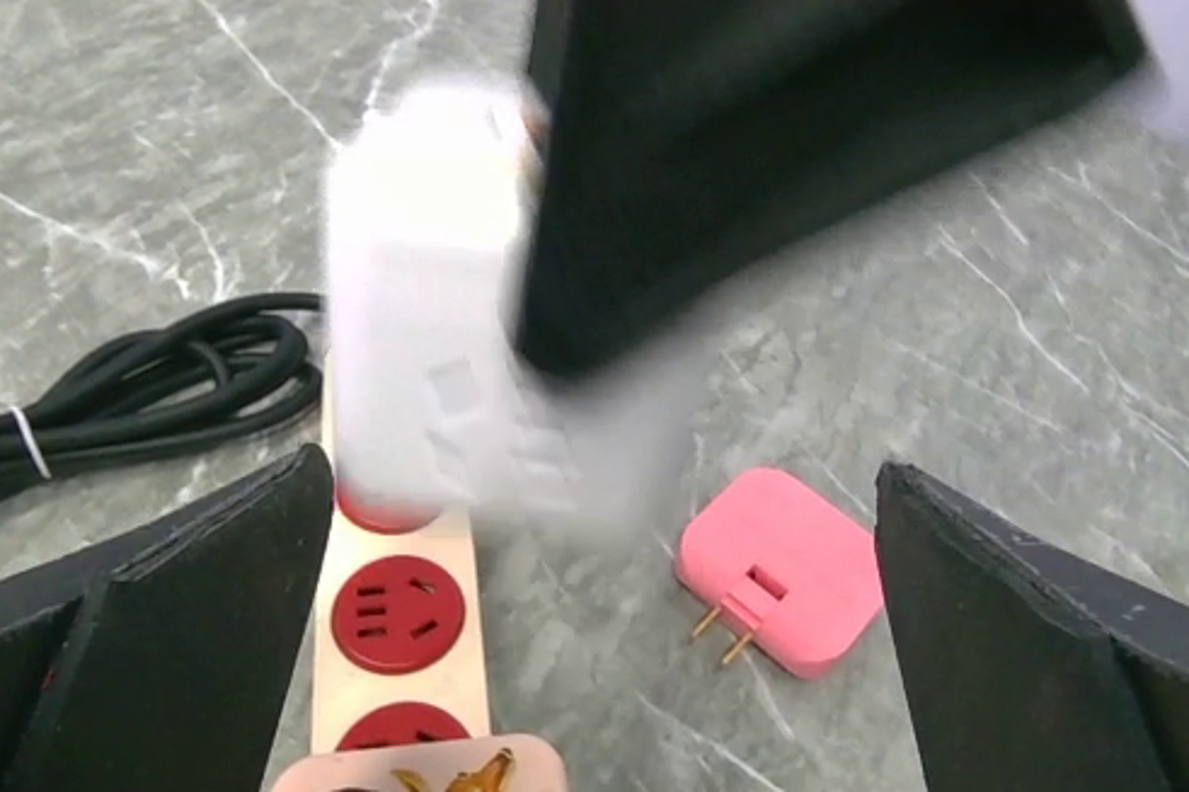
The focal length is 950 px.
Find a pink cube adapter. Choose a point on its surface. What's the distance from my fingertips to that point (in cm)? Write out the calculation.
Where the fingertips would meet: pixel (600, 480), depth ~ 14.9 cm
Pink cube adapter: pixel (783, 567), depth ~ 31.3 cm
Forward = object depth - fingertip depth = 31.3 - 14.9 = 16.4 cm
Right of the fingertips ~ 5.4 cm
Down from the fingertips ~ 4.9 cm
Total distance = sqrt(forward**2 + right**2 + down**2) = sqrt(16.4**2 + 5.4**2 + 4.9**2) = 17.9 cm
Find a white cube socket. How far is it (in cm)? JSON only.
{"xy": [444, 422], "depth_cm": 13.8}
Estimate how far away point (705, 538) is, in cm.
31.6
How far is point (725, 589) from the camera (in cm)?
30.7
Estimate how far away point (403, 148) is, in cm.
13.5
